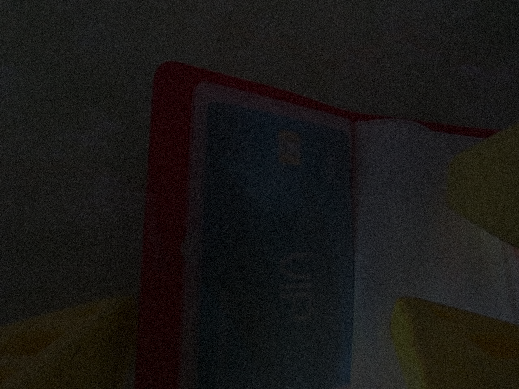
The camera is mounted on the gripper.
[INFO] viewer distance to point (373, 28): 6 inches
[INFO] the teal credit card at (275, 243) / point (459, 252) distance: 3 inches
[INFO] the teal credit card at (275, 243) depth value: 4 inches
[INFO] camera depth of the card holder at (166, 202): 3 inches
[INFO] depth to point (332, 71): 5 inches
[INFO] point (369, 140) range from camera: 5 inches
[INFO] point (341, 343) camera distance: 4 inches
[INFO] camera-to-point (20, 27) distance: 4 inches
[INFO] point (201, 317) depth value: 3 inches
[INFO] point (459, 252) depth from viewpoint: 5 inches
